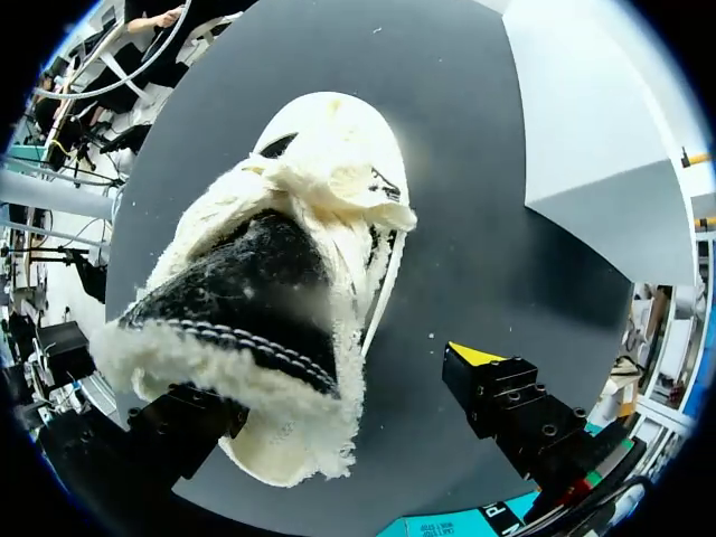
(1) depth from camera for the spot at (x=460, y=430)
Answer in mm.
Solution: 159 millimeters
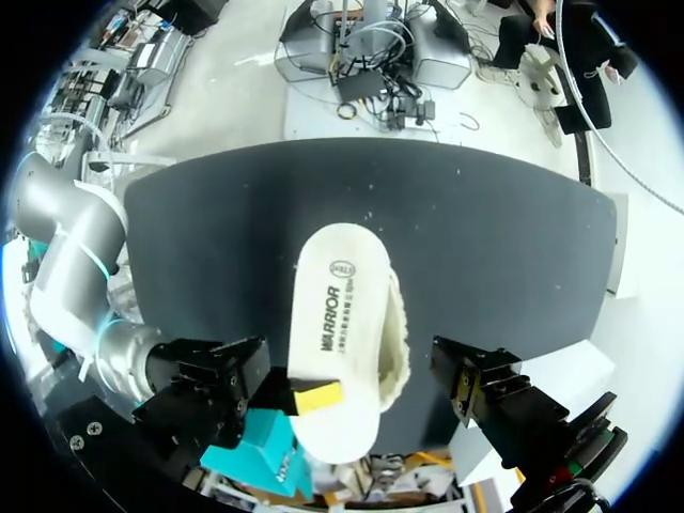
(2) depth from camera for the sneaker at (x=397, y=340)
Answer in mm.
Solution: 251 millimeters
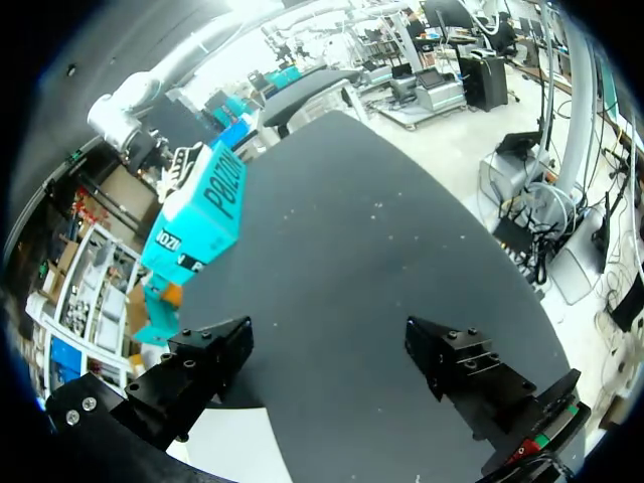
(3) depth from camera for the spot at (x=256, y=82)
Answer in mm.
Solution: 3891 millimeters
